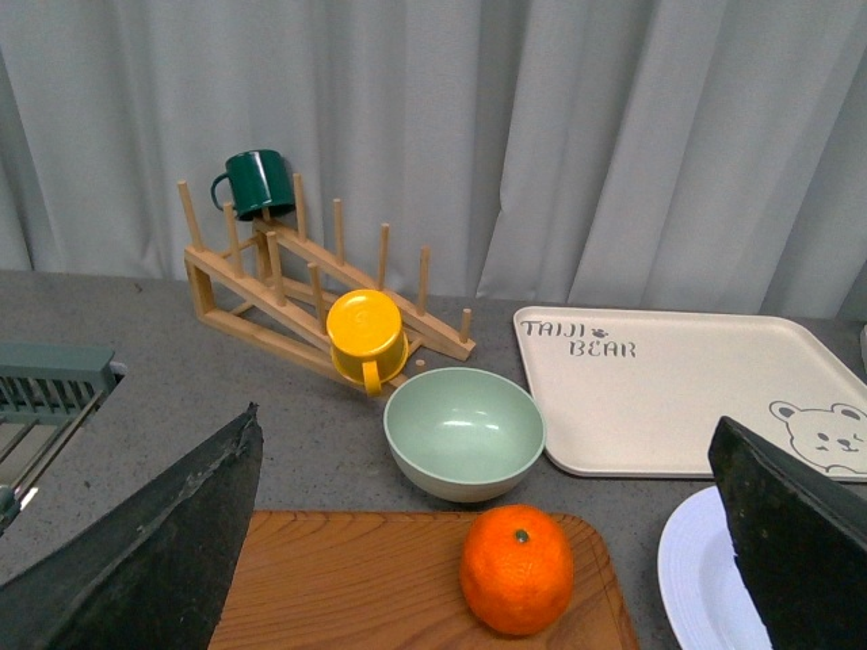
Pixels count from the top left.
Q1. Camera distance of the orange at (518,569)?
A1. 325 mm

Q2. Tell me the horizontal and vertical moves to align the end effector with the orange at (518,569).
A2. 41 mm right, then 219 mm down

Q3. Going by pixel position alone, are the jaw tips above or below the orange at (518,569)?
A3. above

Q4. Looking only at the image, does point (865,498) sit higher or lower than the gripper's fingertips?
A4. lower

